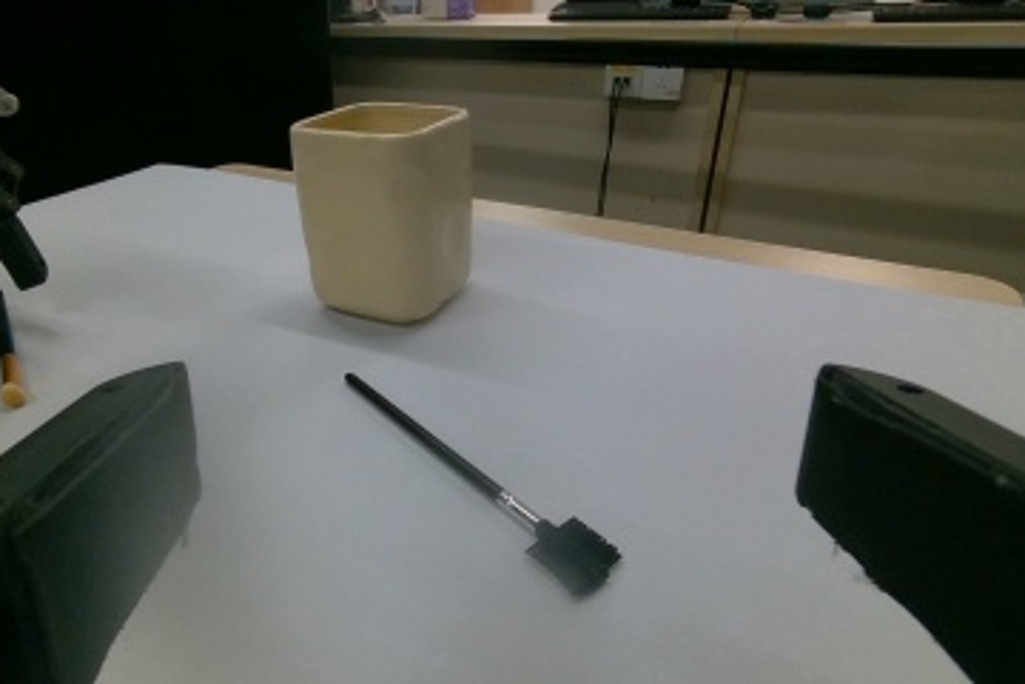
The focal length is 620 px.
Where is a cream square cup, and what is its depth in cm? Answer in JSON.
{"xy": [380, 152], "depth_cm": 30.5}
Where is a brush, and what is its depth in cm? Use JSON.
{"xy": [573, 551], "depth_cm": 21.3}
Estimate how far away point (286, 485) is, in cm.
25.1
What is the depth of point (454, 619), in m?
0.196
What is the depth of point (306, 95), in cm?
142.1
